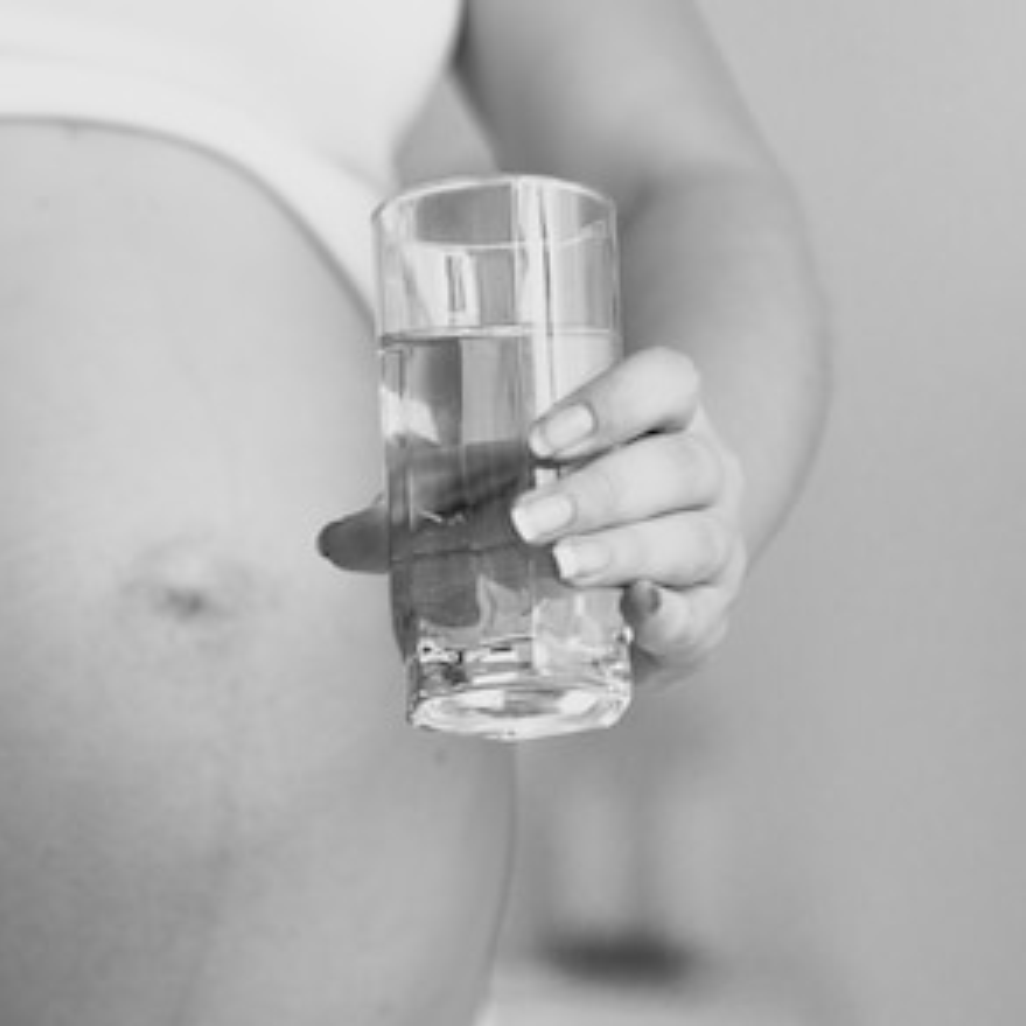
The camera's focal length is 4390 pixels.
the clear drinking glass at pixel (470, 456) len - 6 inches
